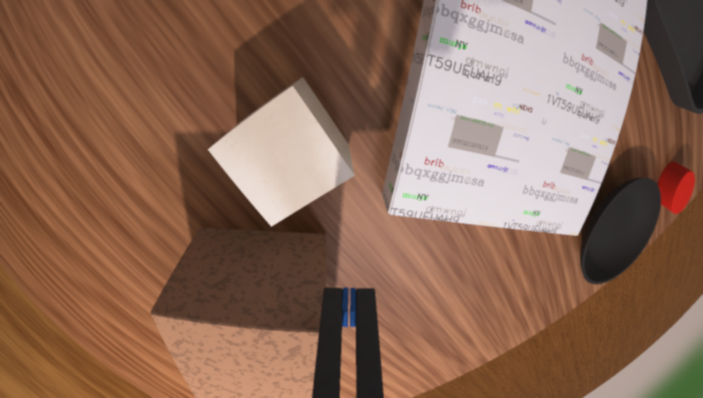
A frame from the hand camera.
the book at (x=513, y=110) sideways distance from gripper (centimeters; count right as positive)	8
the cylinder at (x=676, y=186) alignment move from the tool axis (centimeters; use signs: + is right and up)	29, 3
closer to TCP (the box at (x=245, y=313)/the bowl at (x=619, y=230))	box
TCP delta to the cube at (x=285, y=153) (centimeters; count right and up and forward as positive)	-3, 5, 2
